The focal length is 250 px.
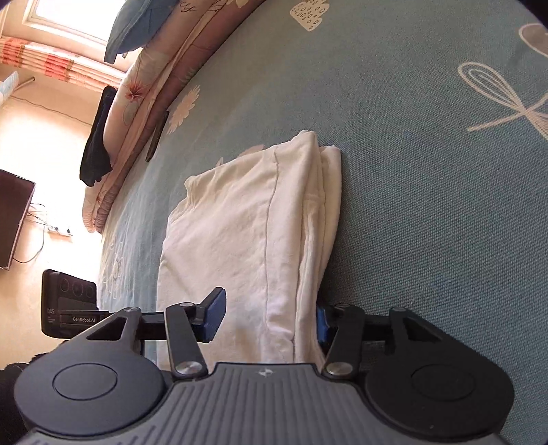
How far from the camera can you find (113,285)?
0.623 meters

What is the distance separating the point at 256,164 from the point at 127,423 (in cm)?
17.7

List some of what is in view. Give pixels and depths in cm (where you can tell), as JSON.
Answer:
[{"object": "dark TV", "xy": [14, 219]}, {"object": "flowered quilt", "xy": [147, 86], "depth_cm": 62.6}, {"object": "dark cloth", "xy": [98, 144], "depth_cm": 77.3}]

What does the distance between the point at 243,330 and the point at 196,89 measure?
22.35 inches

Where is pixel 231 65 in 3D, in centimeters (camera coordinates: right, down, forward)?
(-6.6, -32.0, 39.9)

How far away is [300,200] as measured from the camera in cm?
14.1

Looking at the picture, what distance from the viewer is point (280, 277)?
127 millimetres

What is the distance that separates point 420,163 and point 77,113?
288.7cm

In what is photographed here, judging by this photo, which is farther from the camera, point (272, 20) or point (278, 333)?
point (272, 20)

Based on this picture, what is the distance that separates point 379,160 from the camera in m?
0.141

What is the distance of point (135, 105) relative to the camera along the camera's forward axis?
0.680 metres

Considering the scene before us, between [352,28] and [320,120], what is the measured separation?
0.405 ft

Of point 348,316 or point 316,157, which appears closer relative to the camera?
point 348,316

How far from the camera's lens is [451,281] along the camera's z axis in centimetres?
9.4

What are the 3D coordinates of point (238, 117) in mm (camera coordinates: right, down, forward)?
(-34, -147, 294)

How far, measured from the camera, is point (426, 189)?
11.4cm

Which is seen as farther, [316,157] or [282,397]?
[316,157]

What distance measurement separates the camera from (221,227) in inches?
7.33
